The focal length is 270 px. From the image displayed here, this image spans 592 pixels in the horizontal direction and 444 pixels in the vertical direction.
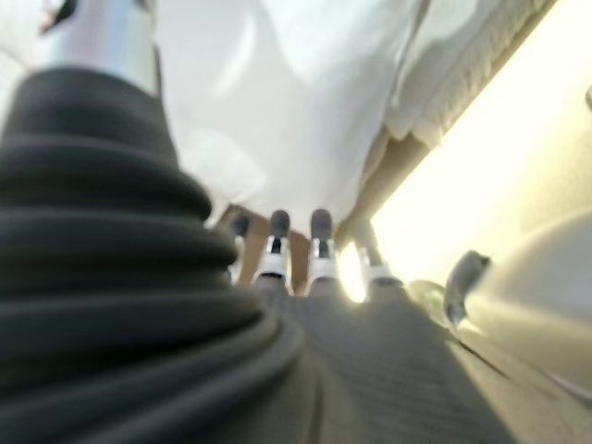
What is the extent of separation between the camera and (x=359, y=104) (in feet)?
0.839

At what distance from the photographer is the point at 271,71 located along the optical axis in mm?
229

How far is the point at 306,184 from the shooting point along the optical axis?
0.263 metres

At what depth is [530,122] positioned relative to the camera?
1.348 feet

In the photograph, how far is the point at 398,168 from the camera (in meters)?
0.348

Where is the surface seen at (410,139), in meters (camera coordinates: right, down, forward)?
(0.162, -0.094, 0.324)

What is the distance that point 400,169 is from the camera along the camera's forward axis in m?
0.351

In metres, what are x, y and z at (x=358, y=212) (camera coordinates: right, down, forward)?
(0.112, -0.011, 0.355)

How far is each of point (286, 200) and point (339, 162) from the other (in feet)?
0.202

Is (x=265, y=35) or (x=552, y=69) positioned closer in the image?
(x=265, y=35)

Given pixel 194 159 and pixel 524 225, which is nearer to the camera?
pixel 194 159

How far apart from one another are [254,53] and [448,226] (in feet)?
1.223

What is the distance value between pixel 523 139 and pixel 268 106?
0.415 m

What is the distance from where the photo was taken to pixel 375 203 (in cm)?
36.7

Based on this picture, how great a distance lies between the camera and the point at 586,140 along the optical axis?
14.81 inches

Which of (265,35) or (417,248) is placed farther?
(417,248)

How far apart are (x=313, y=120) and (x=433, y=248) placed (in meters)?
0.304
